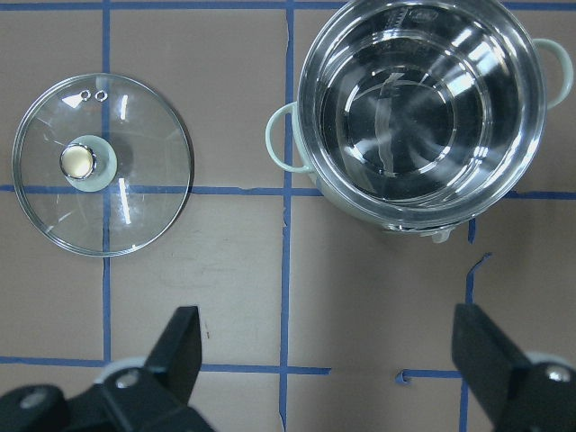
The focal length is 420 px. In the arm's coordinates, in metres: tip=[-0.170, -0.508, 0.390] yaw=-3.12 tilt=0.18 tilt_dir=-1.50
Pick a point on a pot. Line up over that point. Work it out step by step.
Pot: at (418, 112)
Going straight down, the gripper lands at: (314, 236)
Offset right in the picture ≈ 0.124 m
Offset up in the picture ≈ 0.149 m
Picture right, in the arm's axes = (cos(yaw), sin(yaw)) = (cos(-3.12), sin(-3.12)) = (-1.000, -0.022)
Picture up, in the arm's axes = (-sin(yaw), cos(yaw)) = (0.022, -1.000)
Move = offset right × picture right + offset up × picture up = 0.124 × (-1.000, -0.022) + 0.149 × (0.022, -1.000) = (-0.121, -0.152) m
Target = tip + move = (-0.170, -0.508) + (-0.121, -0.152) = (-0.291, -0.660) m
Distance to move = √((-0.121)² + (-0.152)²) = 0.194 m
Lined up before the move (within 0.02 m)? 0.194 ≥ 0.02, so no
